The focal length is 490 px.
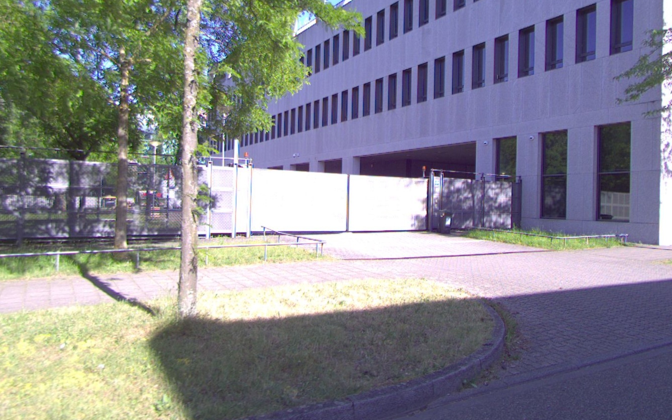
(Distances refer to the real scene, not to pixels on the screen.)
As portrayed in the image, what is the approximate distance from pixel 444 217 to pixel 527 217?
5463 mm

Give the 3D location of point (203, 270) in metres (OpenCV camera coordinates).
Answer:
(-2.34, 1.02, 8.75)

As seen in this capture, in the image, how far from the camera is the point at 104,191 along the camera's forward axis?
14.2m

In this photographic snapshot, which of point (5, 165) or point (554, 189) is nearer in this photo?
point (5, 165)

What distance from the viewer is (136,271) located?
8536 millimetres

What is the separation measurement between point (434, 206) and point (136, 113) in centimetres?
1331

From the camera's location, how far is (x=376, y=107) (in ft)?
111

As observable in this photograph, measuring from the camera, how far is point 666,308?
7061 mm

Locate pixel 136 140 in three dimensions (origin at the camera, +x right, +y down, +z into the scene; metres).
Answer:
(-6.11, -2.06, 15.12)

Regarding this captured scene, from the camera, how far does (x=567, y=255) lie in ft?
42.1

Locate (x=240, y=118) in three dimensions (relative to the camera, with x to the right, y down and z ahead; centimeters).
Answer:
(-228, -210, 1180)

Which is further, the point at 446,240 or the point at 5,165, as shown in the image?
the point at 446,240

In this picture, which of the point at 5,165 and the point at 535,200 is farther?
the point at 535,200

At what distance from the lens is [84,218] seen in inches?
550

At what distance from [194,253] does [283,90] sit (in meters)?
7.17

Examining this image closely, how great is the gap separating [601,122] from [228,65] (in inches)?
768

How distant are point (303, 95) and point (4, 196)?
105ft

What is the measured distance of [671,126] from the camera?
18633 mm

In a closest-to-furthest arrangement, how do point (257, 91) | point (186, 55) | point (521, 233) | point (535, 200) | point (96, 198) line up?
point (186, 55)
point (257, 91)
point (96, 198)
point (521, 233)
point (535, 200)

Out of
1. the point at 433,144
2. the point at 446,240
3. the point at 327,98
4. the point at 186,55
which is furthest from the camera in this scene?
the point at 327,98

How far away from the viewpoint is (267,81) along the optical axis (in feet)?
36.9

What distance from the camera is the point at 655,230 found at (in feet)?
59.7

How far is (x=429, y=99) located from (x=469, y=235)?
13562mm
